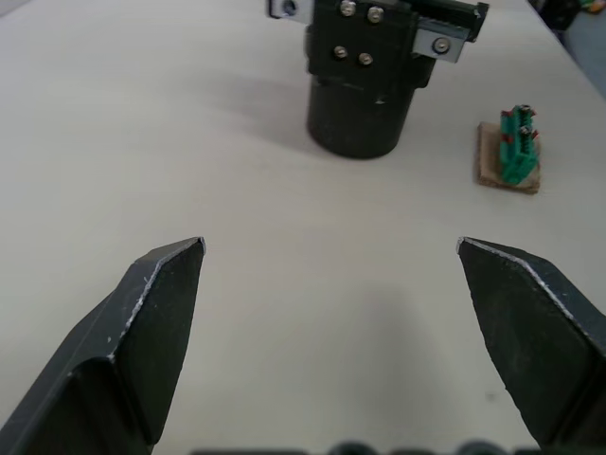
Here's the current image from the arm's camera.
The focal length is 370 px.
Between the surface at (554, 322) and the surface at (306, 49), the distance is 124 mm.
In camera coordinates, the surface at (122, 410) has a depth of 62 mm.
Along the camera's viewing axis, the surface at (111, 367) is 57 mm out.
